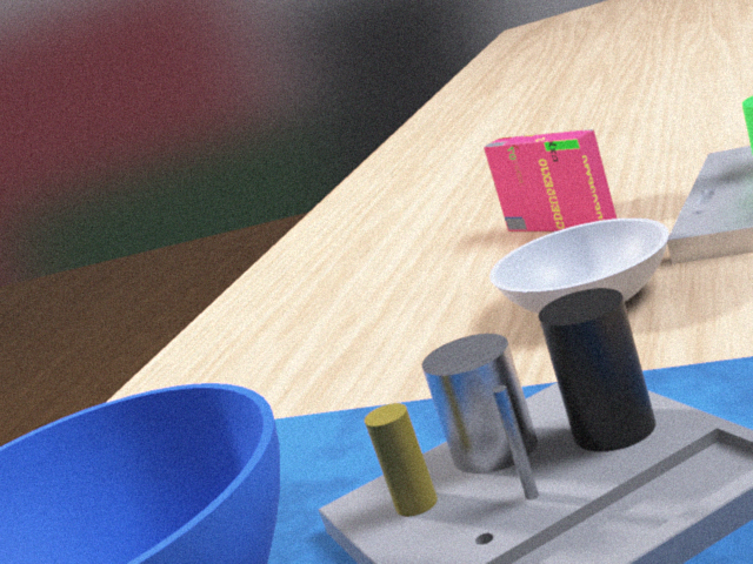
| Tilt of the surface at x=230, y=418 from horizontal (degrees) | 74 |
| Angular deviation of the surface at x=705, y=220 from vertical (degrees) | 89 |
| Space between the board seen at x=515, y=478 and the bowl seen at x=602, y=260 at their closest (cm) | 6.2 |
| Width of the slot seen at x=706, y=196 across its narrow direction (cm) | 0.8 |
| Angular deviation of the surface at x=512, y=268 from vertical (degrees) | 27 |
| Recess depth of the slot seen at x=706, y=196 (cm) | 0.3 |
